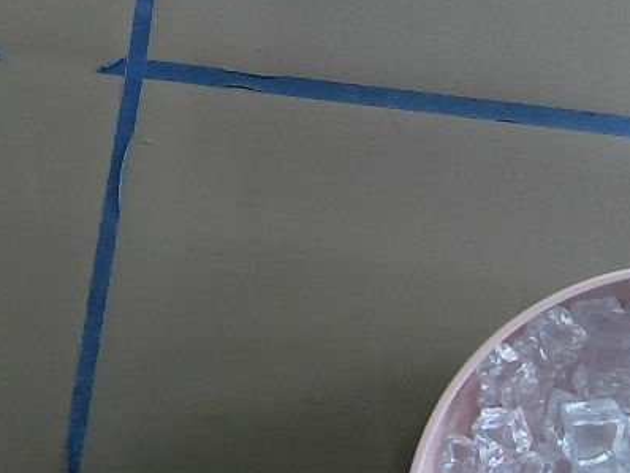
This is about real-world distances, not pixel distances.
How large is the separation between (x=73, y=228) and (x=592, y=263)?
0.262 meters

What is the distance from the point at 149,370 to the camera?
0.376m

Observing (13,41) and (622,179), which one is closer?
(622,179)

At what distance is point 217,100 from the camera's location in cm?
37.3

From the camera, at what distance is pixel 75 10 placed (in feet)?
1.251

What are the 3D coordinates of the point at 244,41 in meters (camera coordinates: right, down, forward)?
(-0.036, -0.100, 0.372)

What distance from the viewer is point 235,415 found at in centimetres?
37.2

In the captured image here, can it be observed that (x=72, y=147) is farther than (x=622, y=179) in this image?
Yes

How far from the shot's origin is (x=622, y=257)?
354 mm

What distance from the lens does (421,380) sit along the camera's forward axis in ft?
1.190

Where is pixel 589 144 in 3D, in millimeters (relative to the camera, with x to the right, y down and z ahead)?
(135, -45, 356)

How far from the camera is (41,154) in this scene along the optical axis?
0.383 meters

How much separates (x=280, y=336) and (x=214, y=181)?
86 millimetres

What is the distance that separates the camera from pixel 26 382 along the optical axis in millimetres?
383

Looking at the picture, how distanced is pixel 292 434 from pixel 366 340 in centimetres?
6.0

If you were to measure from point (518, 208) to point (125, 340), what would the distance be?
0.209m

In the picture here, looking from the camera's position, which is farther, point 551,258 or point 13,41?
point 13,41

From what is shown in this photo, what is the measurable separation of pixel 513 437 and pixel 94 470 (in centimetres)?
21.1

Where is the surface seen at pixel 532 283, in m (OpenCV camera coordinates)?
(0.107, 0.023, 0.358)

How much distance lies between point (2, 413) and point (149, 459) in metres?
0.081

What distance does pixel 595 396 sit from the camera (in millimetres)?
304
